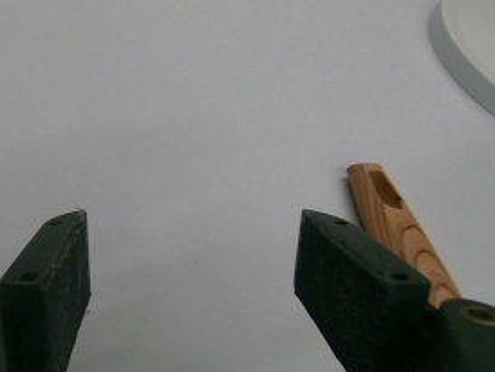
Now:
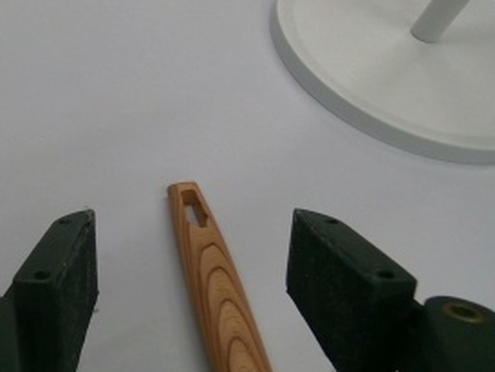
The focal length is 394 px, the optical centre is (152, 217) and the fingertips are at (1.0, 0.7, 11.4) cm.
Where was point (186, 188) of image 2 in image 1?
[373, 169]
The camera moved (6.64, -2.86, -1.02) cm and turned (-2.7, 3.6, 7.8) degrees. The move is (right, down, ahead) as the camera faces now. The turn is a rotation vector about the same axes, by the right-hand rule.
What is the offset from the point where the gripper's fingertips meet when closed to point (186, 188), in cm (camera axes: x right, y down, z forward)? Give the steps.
Same point in image 1: (373, 169)
Lens distortion: small
Corrected for the turn = (373, 169) rotated by (2.7, -3.6, -7.8) degrees = (334, 125)
Disparity in x = 334 - 186 = 148 px
Pixels from centre = 334 - 152 = 182 px
Depth = (focal length * move right - pixels from centre * move ahead) / disparity = (394 * 6.64 - 182 * (-1.02)) / 148 = (2616.16 - (-185.64)) / 148 = 2801.8 / 148 = 18.9 cm
Right of the camera = (x - centre x) * depth / focal length = (186 - 152) * 18.9 / 394 = 1.6 cm
Down from the camera = (y - centre y) * depth / focal length = (188 - 217) * 18.9 / 394 = -1.4 cm
From the fingertips = (right, down, depth) - fingertips = (1.6, -1.4, 18.9) - (1.0, 0.7, 11.4) = (0.6, -2.1, 7.5) cm
Is that point where the fingertips would close? no
